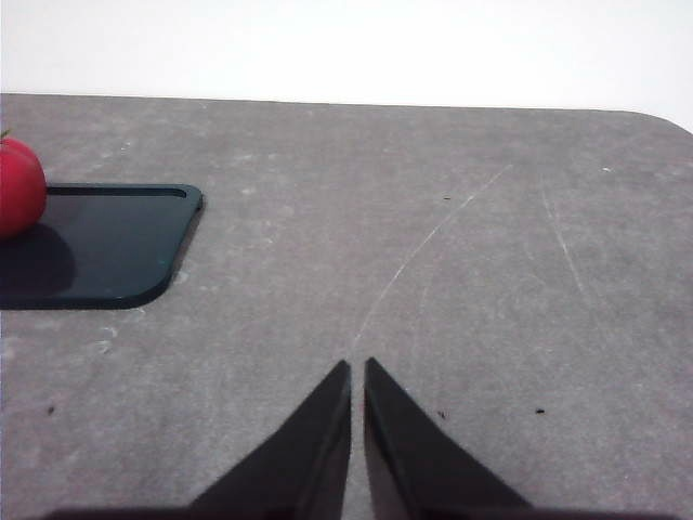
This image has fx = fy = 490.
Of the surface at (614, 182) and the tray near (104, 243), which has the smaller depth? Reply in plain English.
The tray near (104, 243) is closest.
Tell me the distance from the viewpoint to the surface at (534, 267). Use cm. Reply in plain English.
About 37.1 cm.
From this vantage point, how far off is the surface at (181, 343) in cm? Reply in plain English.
Somewhere near 28.6 cm.
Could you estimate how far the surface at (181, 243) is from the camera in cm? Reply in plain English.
Looks like 36.3 cm.
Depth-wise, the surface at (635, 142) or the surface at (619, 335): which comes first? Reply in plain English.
Going with the surface at (619, 335).
